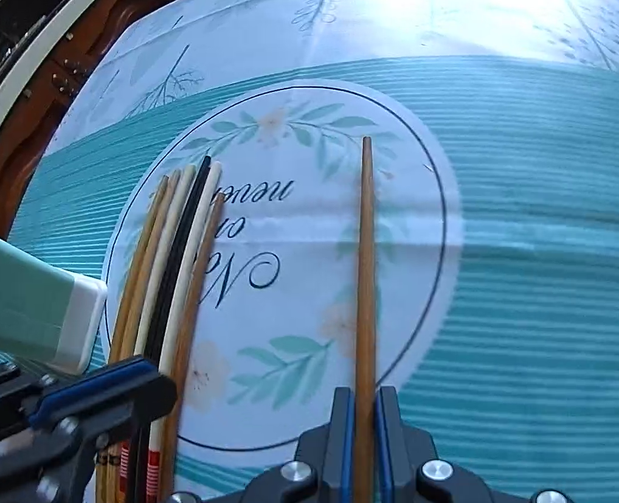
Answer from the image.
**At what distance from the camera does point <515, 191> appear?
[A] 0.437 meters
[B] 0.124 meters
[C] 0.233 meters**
[B]

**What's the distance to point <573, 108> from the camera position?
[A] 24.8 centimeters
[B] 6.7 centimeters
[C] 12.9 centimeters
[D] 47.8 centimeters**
[C]

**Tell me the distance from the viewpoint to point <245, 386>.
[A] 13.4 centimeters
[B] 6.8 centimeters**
[A]

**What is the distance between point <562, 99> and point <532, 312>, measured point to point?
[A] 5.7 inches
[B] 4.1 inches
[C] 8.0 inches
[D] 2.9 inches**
[B]

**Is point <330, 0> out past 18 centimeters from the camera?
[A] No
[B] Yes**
[B]

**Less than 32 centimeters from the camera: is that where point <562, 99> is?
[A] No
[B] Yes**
[B]

